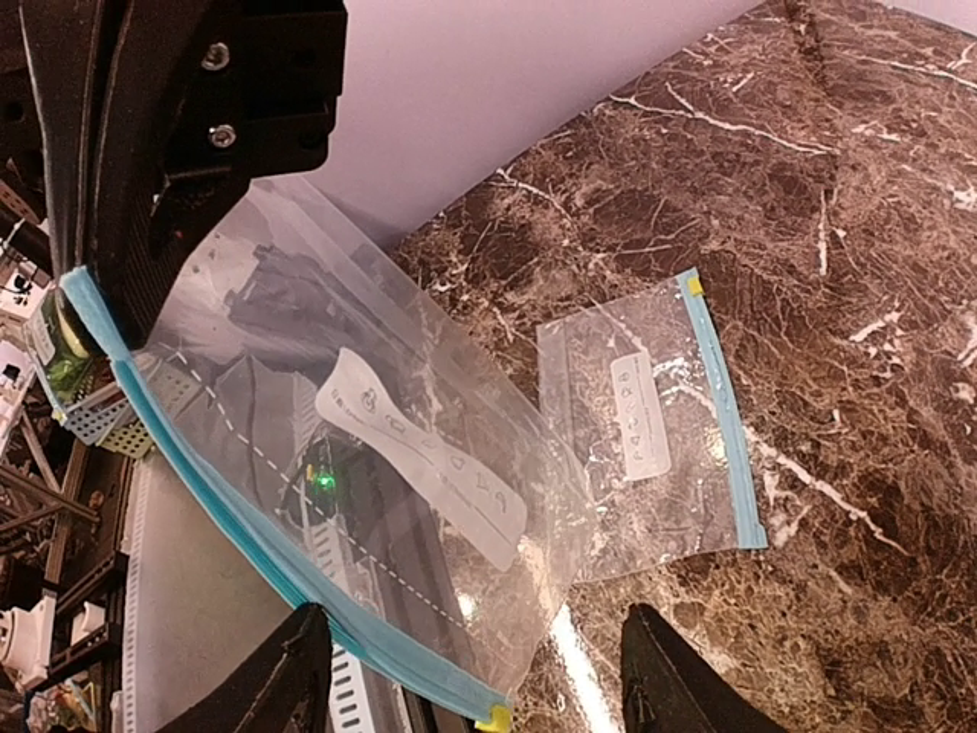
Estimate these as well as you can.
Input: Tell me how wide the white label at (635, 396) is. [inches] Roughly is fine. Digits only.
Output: 1
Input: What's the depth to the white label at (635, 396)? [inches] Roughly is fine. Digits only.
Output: 13
